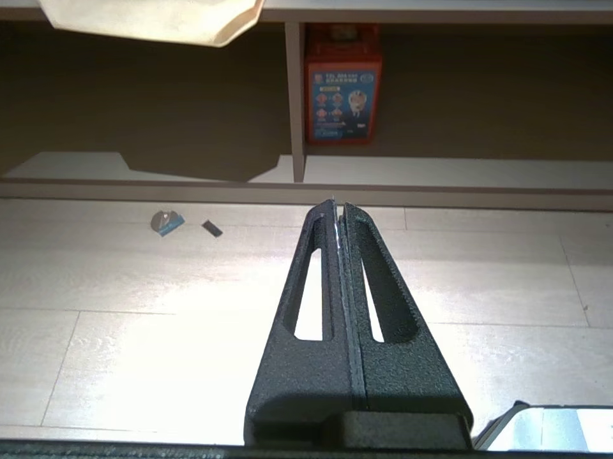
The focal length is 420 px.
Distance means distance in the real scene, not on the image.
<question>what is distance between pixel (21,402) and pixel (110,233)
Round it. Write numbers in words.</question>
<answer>Thirteen inches.</answer>
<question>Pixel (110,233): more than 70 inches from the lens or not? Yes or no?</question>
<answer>No.</answer>
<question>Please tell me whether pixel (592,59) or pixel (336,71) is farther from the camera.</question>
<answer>Pixel (592,59).</answer>
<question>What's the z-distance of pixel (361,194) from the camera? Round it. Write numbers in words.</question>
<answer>Thirty-two inches.</answer>
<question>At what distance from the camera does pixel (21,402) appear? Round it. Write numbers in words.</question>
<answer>Twenty-six inches.</answer>
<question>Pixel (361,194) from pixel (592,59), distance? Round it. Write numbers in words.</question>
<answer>Twenty-six inches.</answer>
